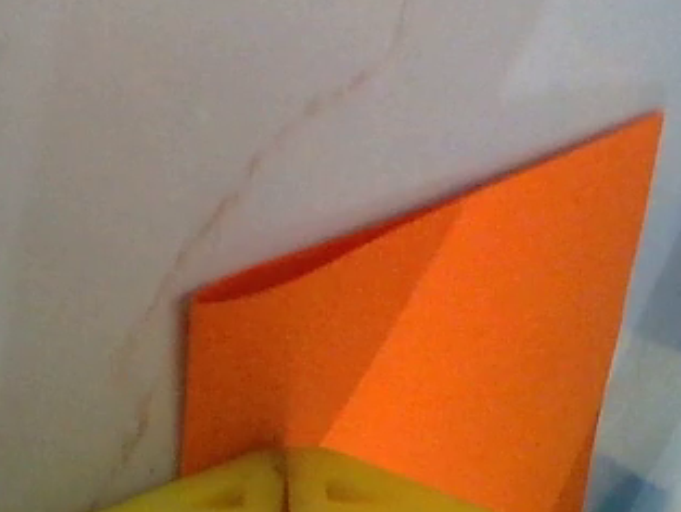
**Question:** Say the depth of the surface at (120, 285).
**Answer:** About 69 millimeters from the camera.

**Question:** What distance is the surface at (150, 506) from the camera at?
**Answer:** Maybe 77 millimeters.

**Question:** Okay, how far behind the surface at (148, 207) does the surface at (491, 283) sit?
**Answer:** Roughly 48 millimeters.

**Question:** The surface at (549, 350): more than 100 millimeters from the lens or not? Write 1 for yes and 0 for no.
**Answer:** 1

**Question:** Does the surface at (18, 111) sit beyond the 100 millimeters mark from the camera? Write 1 for yes and 0 for no.
**Answer:** 0

**Question:** How far does the surface at (1, 497) lie from the point of view of this shot?
**Answer:** I'd say 68 millimeters.

